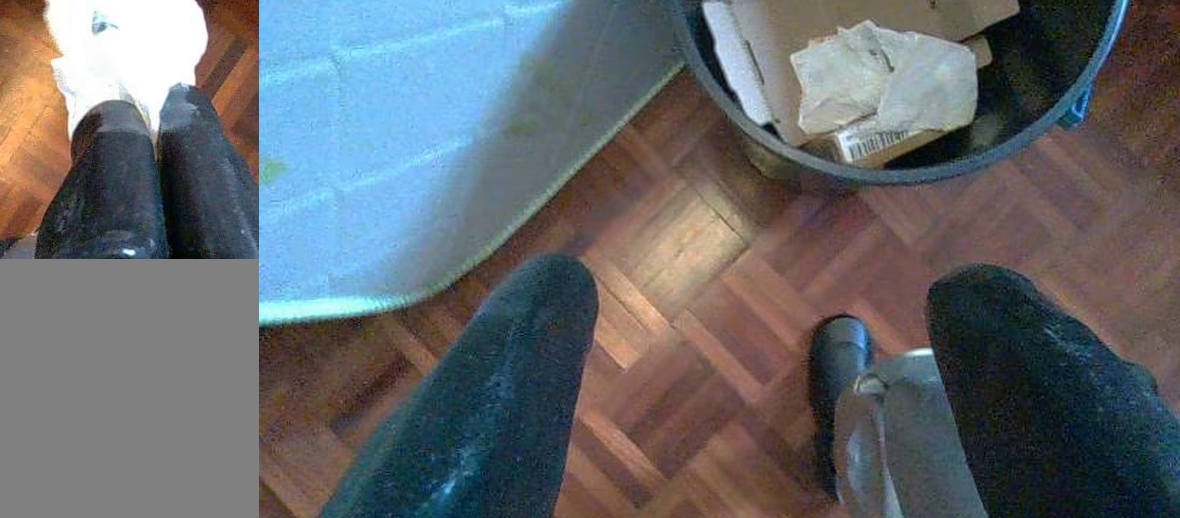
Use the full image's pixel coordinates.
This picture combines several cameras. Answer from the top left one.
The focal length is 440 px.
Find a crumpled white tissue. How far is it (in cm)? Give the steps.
Location: (115, 17)
Edges: (55, 44), (206, 27)
Apparent span = sqrt((206 - 55)**2 + (44 - 27)**2) = 152 px
Physical span ~ 3.6 cm
Depth = focal length * physical span / apparent span = 440 * 3.6 / 152 = 10.4 cm
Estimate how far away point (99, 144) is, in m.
0.06
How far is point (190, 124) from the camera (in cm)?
7.1
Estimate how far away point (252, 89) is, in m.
0.70
